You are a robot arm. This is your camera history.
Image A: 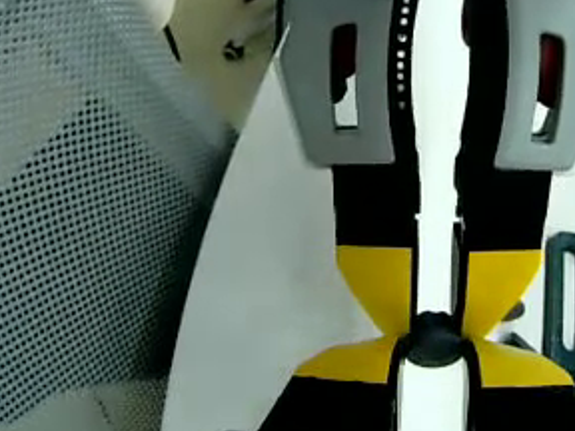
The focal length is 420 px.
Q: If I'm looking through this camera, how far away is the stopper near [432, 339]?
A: About 11.6 centimeters.
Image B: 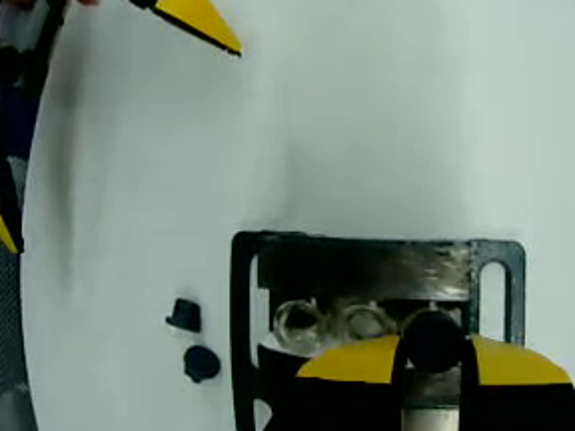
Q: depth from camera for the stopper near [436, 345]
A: About 11.8 centimeters.
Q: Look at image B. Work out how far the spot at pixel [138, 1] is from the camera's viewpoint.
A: About 16.3 centimeters.
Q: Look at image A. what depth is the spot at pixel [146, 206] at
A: About 22.2 centimeters.
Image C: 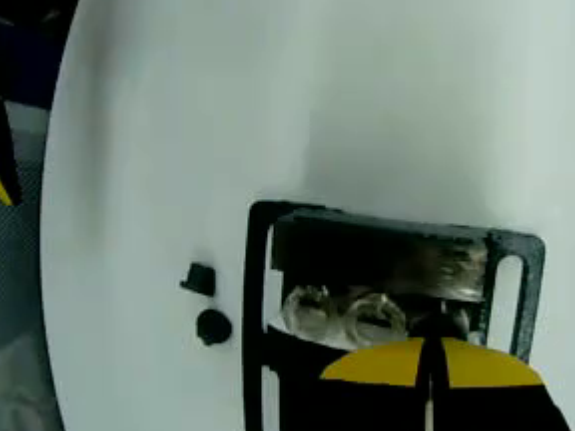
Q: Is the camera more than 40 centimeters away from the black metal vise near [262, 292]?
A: No.
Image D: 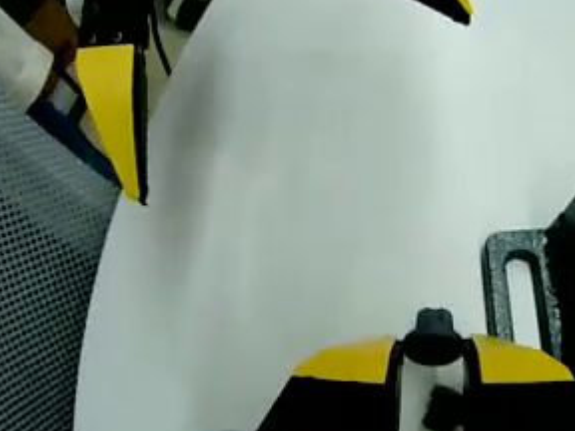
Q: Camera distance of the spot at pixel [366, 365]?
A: About 8.9 centimeters.
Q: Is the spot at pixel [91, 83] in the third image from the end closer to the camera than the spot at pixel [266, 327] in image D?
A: No.
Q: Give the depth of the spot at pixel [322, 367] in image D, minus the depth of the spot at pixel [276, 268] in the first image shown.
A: -12.5 centimeters.
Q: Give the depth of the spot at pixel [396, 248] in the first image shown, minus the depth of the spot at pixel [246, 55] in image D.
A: -14.6 centimeters.
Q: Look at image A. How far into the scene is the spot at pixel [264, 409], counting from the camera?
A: About 18.9 centimeters.
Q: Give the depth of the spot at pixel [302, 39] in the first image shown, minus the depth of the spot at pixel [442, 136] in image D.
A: -9.8 centimeters.
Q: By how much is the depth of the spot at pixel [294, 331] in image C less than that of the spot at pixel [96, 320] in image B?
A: 8.2 centimeters.
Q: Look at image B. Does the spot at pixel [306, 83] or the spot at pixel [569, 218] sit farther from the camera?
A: The spot at pixel [306, 83].
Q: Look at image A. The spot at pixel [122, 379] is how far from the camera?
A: About 21.1 centimeters.
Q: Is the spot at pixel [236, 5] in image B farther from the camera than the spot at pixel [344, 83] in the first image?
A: Yes.
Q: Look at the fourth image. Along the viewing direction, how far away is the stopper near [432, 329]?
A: About 12.1 centimeters.
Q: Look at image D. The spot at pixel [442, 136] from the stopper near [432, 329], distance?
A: About 10.6 centimeters.
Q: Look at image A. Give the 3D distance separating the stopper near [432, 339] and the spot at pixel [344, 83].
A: About 7.7 centimeters.
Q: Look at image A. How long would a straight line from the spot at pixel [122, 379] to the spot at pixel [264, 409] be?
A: About 8.2 centimeters.
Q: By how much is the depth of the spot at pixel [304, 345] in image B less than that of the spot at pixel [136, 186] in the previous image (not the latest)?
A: 8.8 centimeters.
